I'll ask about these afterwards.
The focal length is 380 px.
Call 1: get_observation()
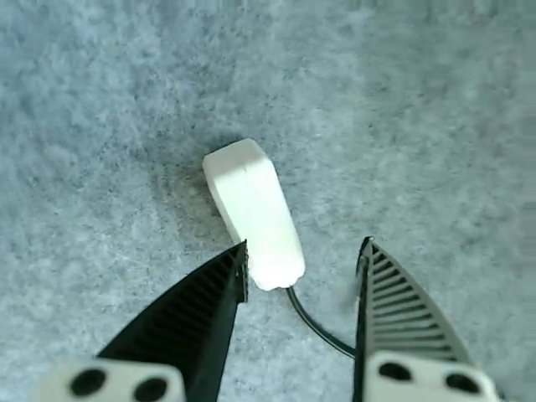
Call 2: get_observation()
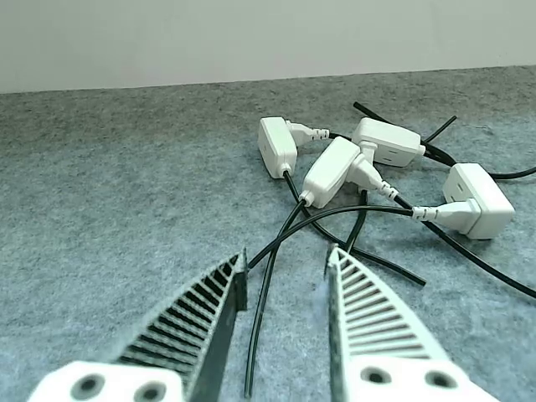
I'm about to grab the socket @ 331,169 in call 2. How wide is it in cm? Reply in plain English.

I'd estimate 2.7 centimetres.

